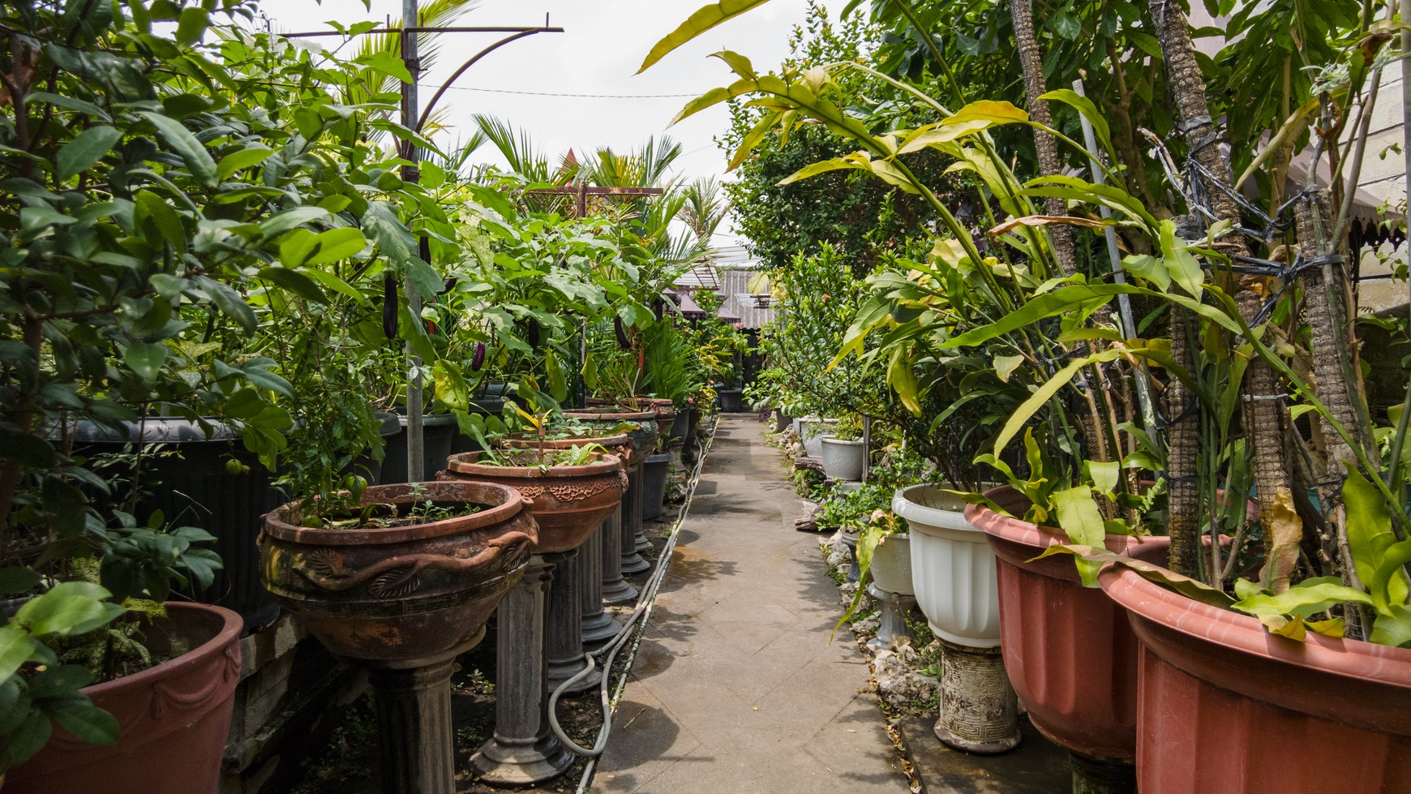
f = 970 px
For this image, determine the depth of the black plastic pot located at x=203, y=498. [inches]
70.6

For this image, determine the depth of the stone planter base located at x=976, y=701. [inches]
90.5

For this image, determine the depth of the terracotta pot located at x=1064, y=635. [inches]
66.8

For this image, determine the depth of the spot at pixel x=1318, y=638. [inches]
43.0

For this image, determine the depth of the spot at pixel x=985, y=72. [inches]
98.9

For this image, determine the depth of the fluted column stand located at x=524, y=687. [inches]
89.4

